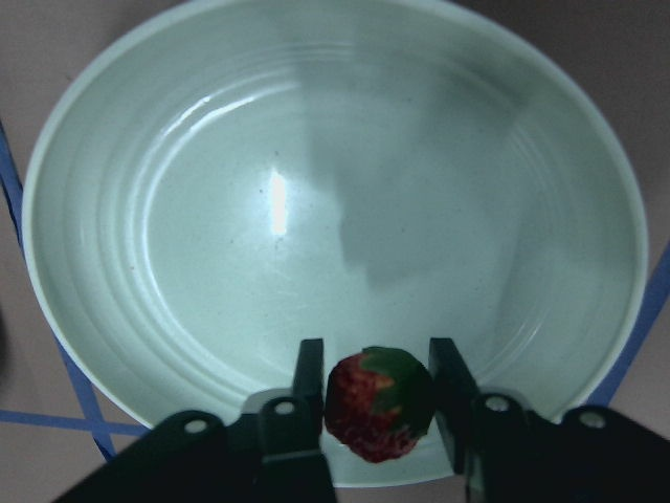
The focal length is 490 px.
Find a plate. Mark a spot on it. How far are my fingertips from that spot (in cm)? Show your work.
Where the fingertips would meet: at (378, 368), depth ≈ 15.9 cm
Plate: at (268, 175), depth ≈ 15.7 cm
Forward = object depth − fingertip depth = 15.7 − 15.9 = -0.2 cm
Right of the fingertips ≈ -3.5 cm
Down from the fingertips ≈ -6.2 cm
Distance = √(forward² + right² + down²) = √((-0.2)² + (-3.5)² + (-6.2)²) = 7.1 cm
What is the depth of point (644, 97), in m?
0.143
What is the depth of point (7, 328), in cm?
21.7
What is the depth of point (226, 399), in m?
0.214
